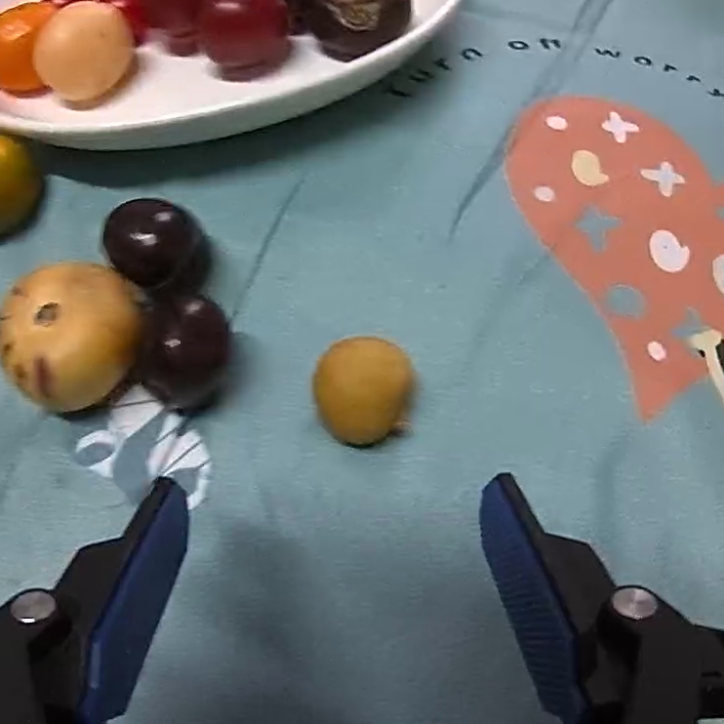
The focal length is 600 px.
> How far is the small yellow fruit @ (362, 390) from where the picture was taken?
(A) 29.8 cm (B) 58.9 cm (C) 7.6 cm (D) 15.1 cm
(D) 15.1 cm
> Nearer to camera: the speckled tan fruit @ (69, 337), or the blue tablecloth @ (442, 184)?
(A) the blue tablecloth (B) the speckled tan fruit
(B) the speckled tan fruit
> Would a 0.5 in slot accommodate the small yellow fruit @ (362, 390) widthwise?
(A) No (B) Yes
(A) No
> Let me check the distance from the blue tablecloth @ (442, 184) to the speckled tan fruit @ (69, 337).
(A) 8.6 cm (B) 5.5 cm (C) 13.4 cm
(C) 13.4 cm
